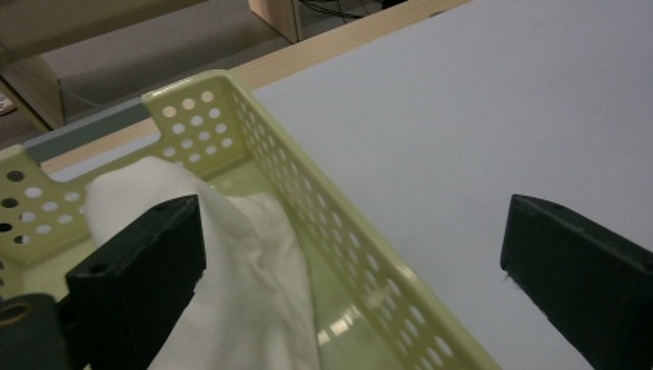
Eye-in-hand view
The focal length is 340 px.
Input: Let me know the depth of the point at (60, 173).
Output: about 0.311 meters
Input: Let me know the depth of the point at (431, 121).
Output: about 0.319 meters
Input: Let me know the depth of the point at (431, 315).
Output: about 0.132 meters
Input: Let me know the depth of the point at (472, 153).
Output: about 0.289 meters
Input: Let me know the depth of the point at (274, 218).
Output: about 0.249 meters
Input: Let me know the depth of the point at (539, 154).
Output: about 0.281 meters
